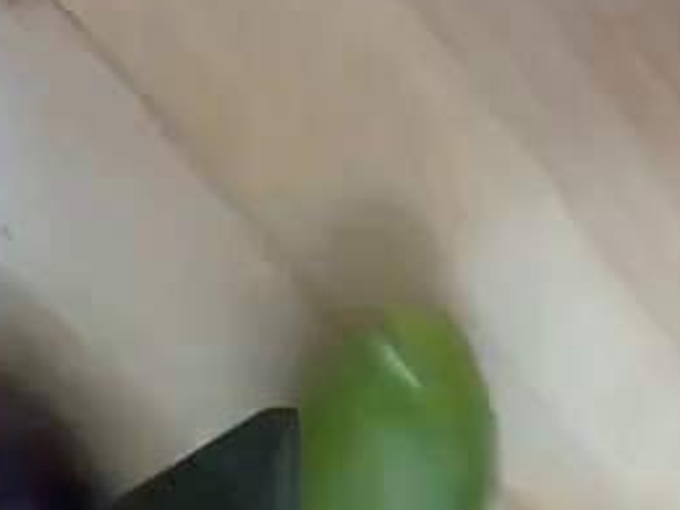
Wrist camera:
[INFO] the spot at pixel (602, 349) range from camera: 0.17 meters
[INFO] real distance the spot at pixel (370, 341) to the spot at pixel (64, 294): 0.06 meters
[INFO] farther object (the spot at pixel (64, 294) | the spot at pixel (438, 27)): The spot at pixel (64, 294)
[INFO] estimated depth of the spot at pixel (370, 341): 0.16 meters
[INFO] the spot at pixel (474, 192) depth: 0.16 meters
[INFO] the spot at pixel (574, 171) range from camera: 0.15 meters
[INFO] the spot at pixel (547, 370) depth from viewpoint: 0.17 meters
